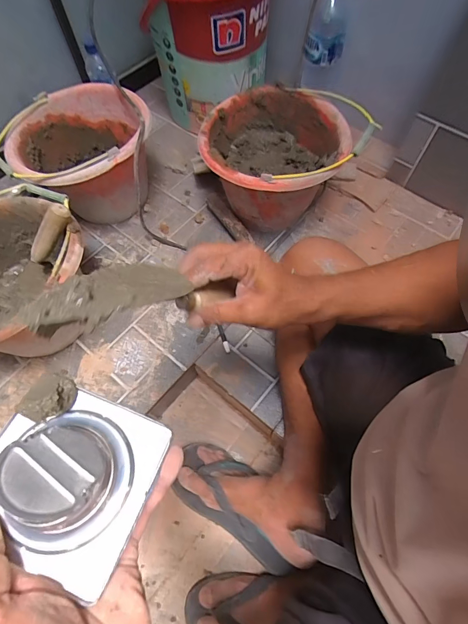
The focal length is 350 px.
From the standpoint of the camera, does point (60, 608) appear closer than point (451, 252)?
Yes

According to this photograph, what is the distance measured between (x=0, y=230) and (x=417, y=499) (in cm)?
76.4

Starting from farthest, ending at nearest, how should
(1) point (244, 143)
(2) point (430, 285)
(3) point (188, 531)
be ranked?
(1) point (244, 143), (3) point (188, 531), (2) point (430, 285)

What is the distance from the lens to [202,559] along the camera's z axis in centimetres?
61.2

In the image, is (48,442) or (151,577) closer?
(48,442)

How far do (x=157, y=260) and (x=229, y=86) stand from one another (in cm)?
49.7

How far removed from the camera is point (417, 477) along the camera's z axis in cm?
29.0

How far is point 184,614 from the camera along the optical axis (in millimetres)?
577

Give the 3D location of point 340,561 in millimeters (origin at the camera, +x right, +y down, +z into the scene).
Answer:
(117, 272, 383)

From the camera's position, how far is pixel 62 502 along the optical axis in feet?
0.590

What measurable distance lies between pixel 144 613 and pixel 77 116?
919 mm

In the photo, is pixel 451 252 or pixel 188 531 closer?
pixel 451 252

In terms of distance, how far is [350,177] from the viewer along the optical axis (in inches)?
35.01

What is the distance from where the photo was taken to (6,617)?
16.2cm

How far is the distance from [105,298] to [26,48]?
3.038ft

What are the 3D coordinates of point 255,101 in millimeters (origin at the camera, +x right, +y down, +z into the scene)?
(48, -464, 774)

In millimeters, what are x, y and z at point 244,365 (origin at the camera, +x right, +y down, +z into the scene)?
(21, 102, 676)

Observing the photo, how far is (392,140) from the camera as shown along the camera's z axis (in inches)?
35.78

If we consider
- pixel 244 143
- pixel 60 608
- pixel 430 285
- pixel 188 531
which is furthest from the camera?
pixel 244 143

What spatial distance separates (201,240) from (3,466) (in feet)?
2.253

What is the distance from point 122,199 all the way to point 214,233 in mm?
217

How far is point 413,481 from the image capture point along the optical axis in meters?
0.289

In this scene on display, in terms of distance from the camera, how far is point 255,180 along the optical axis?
62.9 cm
